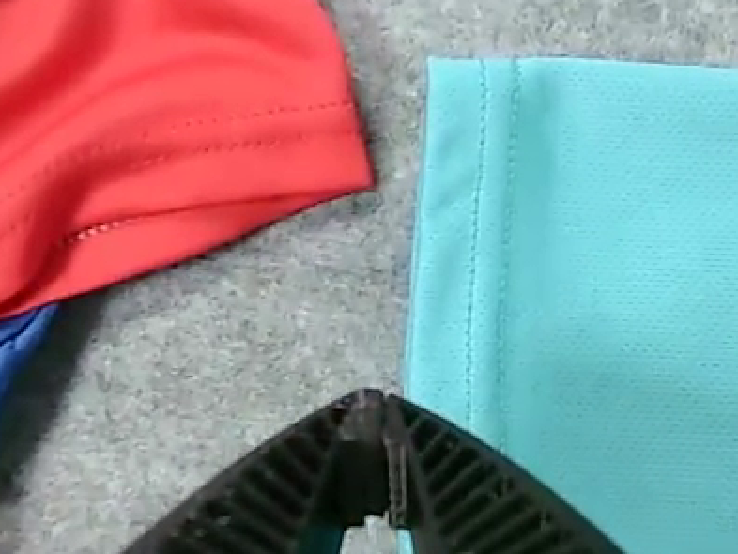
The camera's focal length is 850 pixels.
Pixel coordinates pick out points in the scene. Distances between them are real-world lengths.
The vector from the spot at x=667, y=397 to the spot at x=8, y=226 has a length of 5.2 inches.
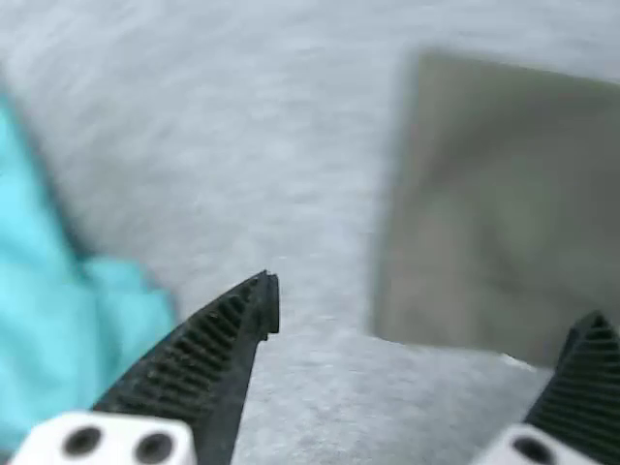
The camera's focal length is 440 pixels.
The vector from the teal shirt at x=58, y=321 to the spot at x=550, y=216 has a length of 11.1 inches.
